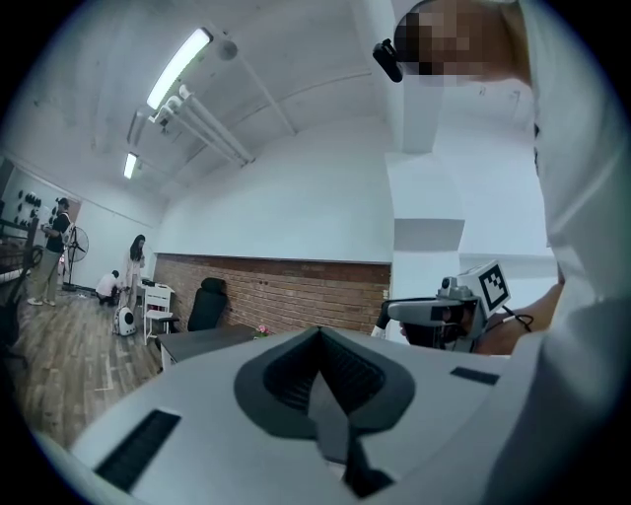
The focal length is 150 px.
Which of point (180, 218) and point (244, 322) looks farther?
point (180, 218)

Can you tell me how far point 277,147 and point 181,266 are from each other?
263.6cm

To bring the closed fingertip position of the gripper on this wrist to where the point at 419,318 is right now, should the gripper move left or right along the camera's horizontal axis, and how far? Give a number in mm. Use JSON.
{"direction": "right", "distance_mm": 143}

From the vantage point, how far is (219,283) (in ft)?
4.982

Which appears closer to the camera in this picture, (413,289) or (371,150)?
(413,289)

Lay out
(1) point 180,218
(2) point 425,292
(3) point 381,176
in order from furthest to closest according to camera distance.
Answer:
1. (1) point 180,218
2. (3) point 381,176
3. (2) point 425,292

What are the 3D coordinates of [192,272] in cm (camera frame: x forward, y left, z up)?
(197.9, 198.8, -32.9)

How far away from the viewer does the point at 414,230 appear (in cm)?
74.3

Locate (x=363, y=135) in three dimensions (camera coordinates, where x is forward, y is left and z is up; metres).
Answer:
(1.251, -0.478, 1.192)

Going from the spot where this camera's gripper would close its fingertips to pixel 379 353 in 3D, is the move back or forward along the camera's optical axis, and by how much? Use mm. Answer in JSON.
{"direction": "back", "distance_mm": 42}

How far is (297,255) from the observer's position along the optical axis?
115.5 centimetres

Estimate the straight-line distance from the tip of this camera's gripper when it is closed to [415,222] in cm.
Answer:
82.6

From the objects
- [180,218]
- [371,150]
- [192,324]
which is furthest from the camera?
[180,218]

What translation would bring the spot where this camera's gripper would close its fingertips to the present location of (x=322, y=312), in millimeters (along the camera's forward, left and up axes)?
(1006, -43, -416)

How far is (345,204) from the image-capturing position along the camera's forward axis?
1118 millimetres

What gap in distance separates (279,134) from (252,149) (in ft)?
1.744

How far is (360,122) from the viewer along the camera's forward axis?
131.9 cm

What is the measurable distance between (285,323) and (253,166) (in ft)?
6.444

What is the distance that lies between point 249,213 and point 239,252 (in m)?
0.434

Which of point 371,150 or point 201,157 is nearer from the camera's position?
point 371,150

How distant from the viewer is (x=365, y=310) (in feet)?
3.301

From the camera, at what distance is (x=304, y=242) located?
1163mm

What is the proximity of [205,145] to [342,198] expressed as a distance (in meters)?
2.536

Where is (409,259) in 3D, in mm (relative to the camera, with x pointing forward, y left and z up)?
(803, -557, -45)

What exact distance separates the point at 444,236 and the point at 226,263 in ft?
6.870

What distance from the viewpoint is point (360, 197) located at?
1.088m

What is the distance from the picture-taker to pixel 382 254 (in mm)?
930
